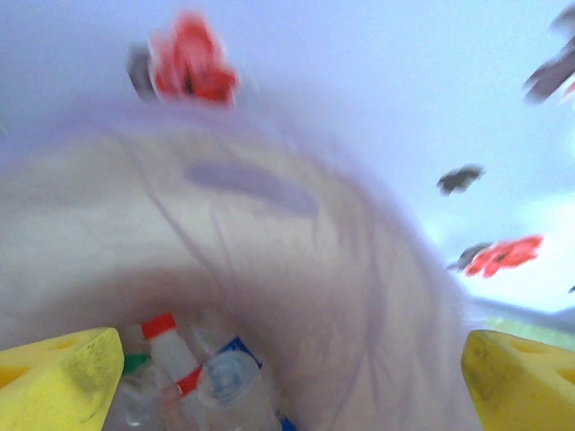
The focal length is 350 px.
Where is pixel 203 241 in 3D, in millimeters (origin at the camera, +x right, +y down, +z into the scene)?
(-65, 20, 272)

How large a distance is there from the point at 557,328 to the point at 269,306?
1.676 feet

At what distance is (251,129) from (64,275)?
0.499 feet

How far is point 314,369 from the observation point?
32.3 cm

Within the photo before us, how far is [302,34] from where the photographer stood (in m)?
0.242

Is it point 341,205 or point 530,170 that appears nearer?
point 341,205

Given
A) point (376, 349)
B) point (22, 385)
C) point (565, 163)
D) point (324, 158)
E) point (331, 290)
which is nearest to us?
point (22, 385)

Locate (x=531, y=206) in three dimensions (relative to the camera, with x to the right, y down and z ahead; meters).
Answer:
(0.252, -0.009, 0.362)

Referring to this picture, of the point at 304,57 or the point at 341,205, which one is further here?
the point at 304,57

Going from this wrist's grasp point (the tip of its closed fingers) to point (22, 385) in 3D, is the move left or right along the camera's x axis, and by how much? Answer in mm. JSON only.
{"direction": "left", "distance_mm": 51}

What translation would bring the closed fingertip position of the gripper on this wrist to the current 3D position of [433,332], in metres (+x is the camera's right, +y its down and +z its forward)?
(0.070, 0.027, 0.075)

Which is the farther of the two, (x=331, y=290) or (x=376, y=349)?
(x=331, y=290)

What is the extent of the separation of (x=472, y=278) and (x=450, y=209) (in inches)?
6.99

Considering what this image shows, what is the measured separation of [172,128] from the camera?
17.9cm

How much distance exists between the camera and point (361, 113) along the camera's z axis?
29.0cm

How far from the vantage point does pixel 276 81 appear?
27.5 centimetres

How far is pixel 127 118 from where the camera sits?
0.556 feet

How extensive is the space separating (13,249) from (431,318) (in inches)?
8.20

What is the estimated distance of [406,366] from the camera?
19.5 centimetres

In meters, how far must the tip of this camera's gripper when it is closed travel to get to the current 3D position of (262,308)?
0.263

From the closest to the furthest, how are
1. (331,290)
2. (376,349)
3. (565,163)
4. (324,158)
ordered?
(324,158), (376,349), (331,290), (565,163)

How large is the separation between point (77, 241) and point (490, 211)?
0.382 m

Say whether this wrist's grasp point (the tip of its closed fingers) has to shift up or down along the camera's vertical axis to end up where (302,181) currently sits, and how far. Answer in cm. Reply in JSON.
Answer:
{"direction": "up", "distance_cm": 4.9}

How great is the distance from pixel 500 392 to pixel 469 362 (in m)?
0.014

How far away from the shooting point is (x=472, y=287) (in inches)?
20.61

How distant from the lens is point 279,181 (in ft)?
0.695

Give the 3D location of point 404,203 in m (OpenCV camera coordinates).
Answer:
(0.126, -0.013, 0.379)
